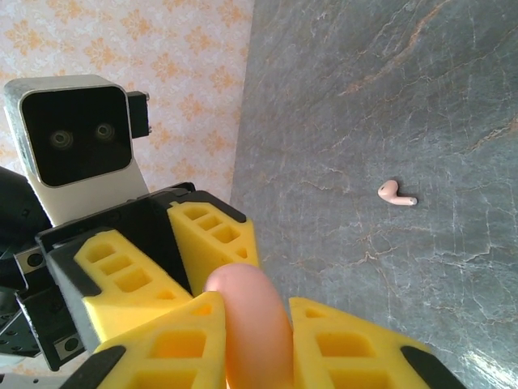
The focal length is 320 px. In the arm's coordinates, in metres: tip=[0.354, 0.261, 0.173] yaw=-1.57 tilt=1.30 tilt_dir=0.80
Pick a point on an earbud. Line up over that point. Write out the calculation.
Earbud: at (387, 192)
Spot straight below the gripper: right of the picture
Gap right in the picture ≈ -0.093 m
Gap up in the picture ≈ 0.077 m
Picture right, in the arm's axes = (cos(yaw), sin(yaw)) = (cos(-1.57), sin(-1.57)) = (0.001, -1.000)
Picture up, in the arm's axes = (-sin(yaw), cos(yaw)) = (1.000, 0.001)
Move = gap right * picture right + gap up * picture up = -0.093 * (0.001, -1.000) + 0.077 * (1.000, 0.001) = (0.077, 0.093) m
New position = tip + move = (0.354, 0.261) + (0.077, 0.093) = (0.431, 0.354) m
Length of the move = sqrt(0.077^2 + 0.093^2) = 0.121 m
Lined up before the move (within 0.02 m)? 0.121 >= 0.02, so no
